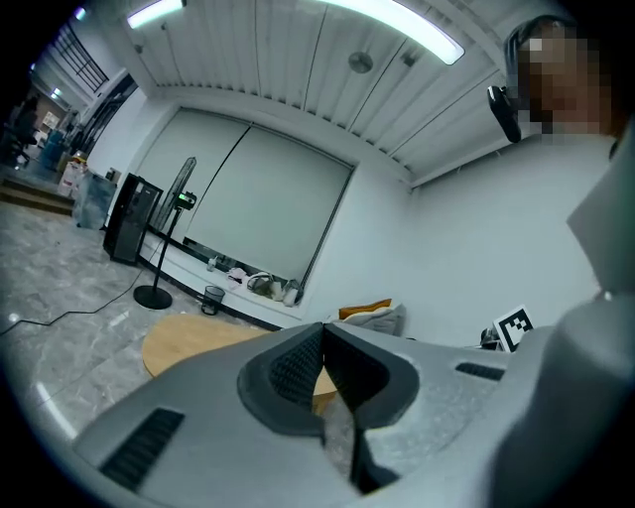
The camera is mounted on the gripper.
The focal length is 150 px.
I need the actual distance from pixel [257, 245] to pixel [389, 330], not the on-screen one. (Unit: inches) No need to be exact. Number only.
69

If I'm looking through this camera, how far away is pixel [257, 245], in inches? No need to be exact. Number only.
72

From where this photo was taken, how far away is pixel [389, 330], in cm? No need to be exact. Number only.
120

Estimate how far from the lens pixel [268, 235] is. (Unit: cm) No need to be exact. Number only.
187

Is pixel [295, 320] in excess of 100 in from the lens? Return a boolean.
false

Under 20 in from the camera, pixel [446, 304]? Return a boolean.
false

